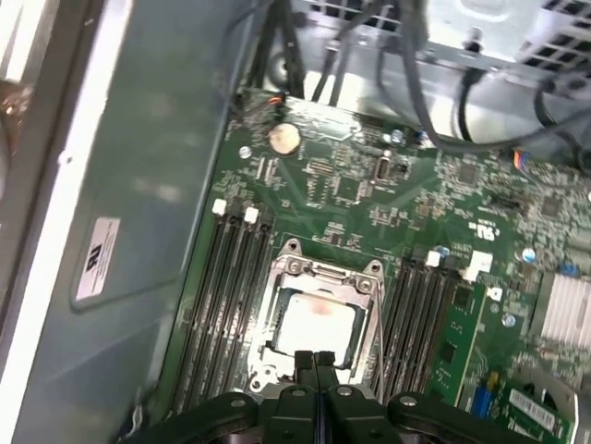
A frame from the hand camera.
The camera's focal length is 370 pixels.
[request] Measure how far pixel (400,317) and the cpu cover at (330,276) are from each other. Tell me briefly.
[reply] A straight line from pixel (400,317) to the cpu cover at (330,276) would be 5 cm long.
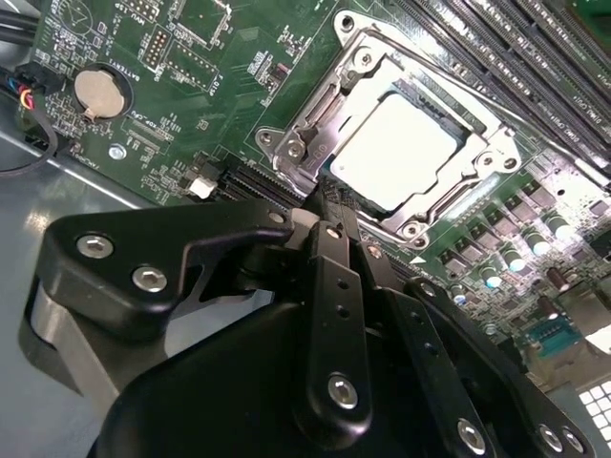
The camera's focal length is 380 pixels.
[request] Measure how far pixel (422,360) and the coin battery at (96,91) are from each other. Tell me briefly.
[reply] A straight line from pixel (422,360) to the coin battery at (96,91) would be 16 cm long.
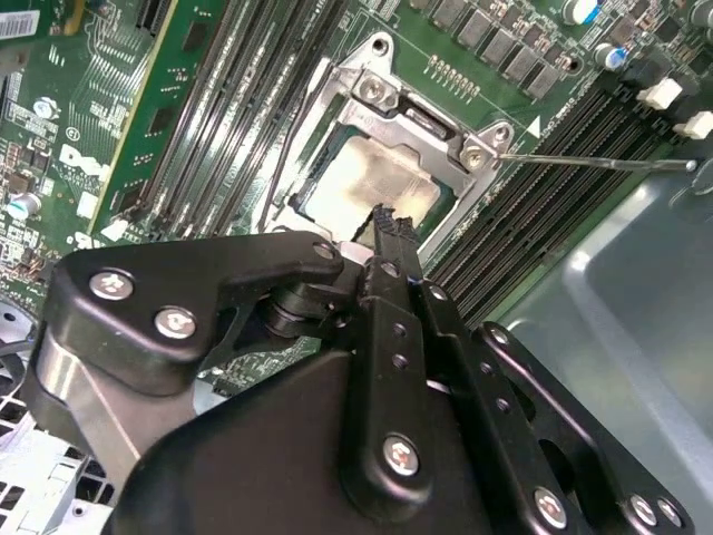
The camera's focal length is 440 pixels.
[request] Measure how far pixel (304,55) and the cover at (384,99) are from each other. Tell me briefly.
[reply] A straight line from pixel (304,55) to the cover at (384,99) would be 3 cm long.
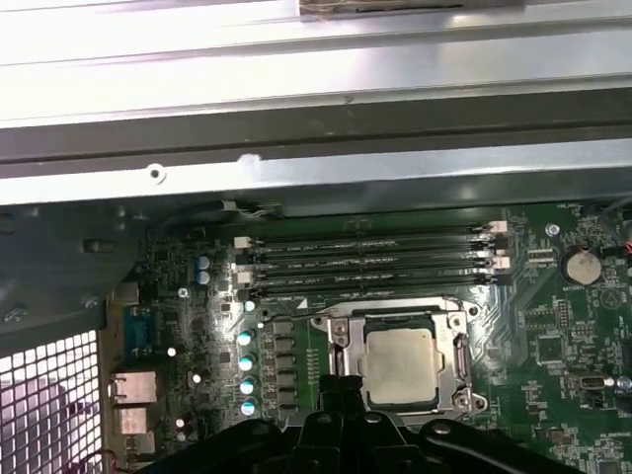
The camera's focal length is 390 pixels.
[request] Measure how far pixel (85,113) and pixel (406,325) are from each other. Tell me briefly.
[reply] A straight line from pixel (85,113) to pixel (406,325) would be 26 cm long.
